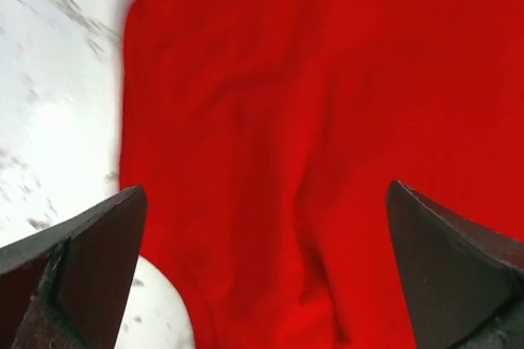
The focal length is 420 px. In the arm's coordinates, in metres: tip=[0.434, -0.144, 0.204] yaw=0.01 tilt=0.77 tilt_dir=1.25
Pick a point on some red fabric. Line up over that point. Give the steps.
Red fabric: at (311, 66)
Going straight down, the gripper lands at: (193, 130)
Offset right in the picture: about 0.098 m
Offset up in the picture: about 0.049 m
Picture right, in the arm's axes = (cos(yaw), sin(yaw)) = (cos(0.01), sin(0.01)) = (1.000, 0.010)
Picture up, in the arm's axes = (-sin(yaw), cos(yaw)) = (-0.010, 1.000)
Move = offset right * picture right + offset up * picture up = 0.098 * (1.000, 0.010) + 0.049 * (-0.010, 1.000) = (0.098, 0.050) m
Goal = tip + move = (0.434, -0.144) + (0.098, 0.050) = (0.532, -0.094) m
Length of the move = sqrt(0.098^2 + 0.050^2) = 0.110 m
Lined up before the move (within 0.02 m)? 0.110 >= 0.02, so no
